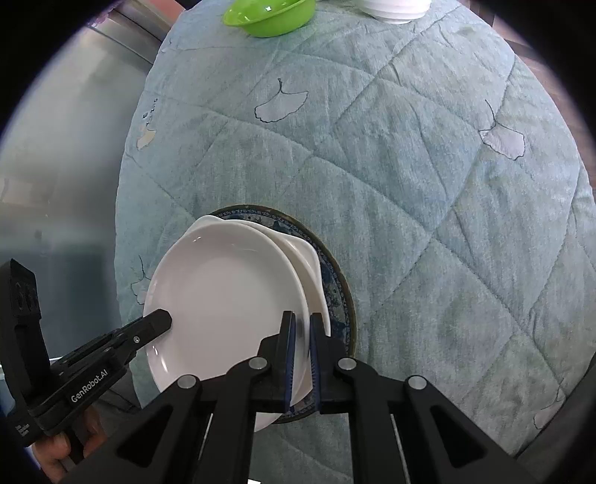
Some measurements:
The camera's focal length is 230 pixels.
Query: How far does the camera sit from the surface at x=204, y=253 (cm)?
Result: It's about 16.1 centimetres away.
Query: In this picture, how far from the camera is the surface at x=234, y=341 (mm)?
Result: About 149 millimetres from the camera.
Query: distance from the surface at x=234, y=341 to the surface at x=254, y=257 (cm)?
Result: Just about 6.1 centimetres.
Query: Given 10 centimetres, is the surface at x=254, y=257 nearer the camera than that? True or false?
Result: false
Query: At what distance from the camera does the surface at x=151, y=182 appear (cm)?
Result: Around 22.6 centimetres.
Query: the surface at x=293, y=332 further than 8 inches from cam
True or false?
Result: false
